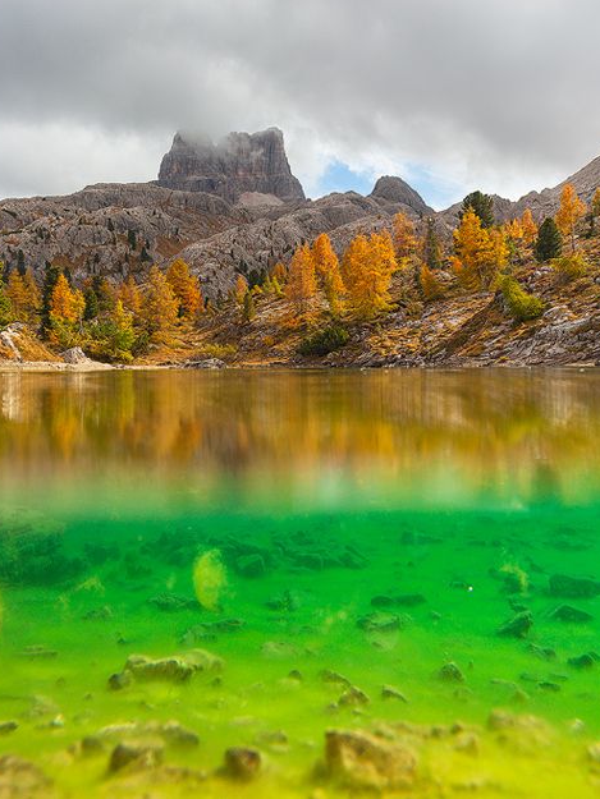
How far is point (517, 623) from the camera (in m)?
4.168
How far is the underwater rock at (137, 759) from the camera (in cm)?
262.5
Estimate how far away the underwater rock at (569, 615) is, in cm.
436.3
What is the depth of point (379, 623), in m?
4.297
